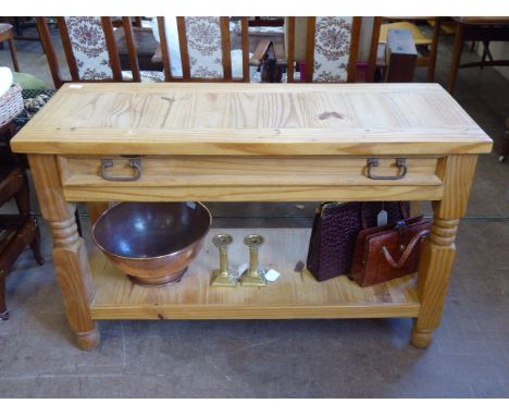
distance from camera to the tan leather bag located at (388, 252):
2.26m
the brass candlestick located at (224, 268) end-to-end length:
0.16m
farther object (the wooden side table located at (250, 171) | the copper bowl):
the copper bowl
the copper bowl measured width:
0.36m
the crocodile pattern bag located at (344, 233) range from camera:
2.27m
the brass candlestick located at (224, 268) depth from viewpoint:
2.33m
